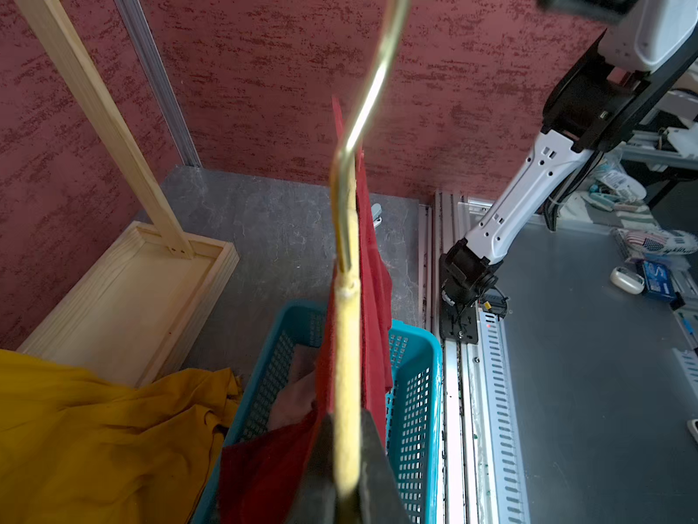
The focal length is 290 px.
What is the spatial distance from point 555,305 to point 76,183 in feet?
3.29

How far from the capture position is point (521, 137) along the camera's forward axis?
26.79 inches

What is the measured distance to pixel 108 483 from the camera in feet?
1.24

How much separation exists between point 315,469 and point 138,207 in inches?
33.56

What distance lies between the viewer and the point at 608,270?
69.3 centimetres

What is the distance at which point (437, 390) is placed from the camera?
416 millimetres

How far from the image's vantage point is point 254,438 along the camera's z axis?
38.3 centimetres

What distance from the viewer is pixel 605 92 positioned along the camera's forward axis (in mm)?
332

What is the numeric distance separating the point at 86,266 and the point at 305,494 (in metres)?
0.78

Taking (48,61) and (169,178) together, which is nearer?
(48,61)

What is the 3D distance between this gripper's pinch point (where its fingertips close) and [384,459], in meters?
0.03

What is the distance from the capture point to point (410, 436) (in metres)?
0.44

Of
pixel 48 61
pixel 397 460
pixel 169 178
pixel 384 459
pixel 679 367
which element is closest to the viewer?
pixel 384 459

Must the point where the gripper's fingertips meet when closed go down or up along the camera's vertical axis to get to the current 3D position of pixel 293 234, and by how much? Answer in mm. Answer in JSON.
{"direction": "up", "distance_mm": 113}

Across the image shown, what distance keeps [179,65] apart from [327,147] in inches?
15.39

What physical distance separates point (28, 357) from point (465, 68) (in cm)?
84.0

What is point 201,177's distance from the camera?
2.698 feet

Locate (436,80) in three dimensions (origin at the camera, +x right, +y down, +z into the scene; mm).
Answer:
(186, -361, 623)

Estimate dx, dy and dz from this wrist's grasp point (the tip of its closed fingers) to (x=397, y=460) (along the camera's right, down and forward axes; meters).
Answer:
(0.074, 0.230, 0.352)

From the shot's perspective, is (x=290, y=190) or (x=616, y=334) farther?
(x=290, y=190)

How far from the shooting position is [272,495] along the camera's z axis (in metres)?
0.32

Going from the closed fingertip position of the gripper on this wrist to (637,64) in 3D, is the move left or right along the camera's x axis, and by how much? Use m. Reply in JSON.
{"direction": "right", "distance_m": 0.291}

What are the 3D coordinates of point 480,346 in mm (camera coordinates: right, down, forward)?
(254, 153, 570)

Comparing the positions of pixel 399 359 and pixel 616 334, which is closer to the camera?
pixel 399 359

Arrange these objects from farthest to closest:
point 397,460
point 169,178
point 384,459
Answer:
point 169,178
point 397,460
point 384,459

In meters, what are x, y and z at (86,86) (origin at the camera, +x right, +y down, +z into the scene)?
(-0.345, -0.216, 0.382)
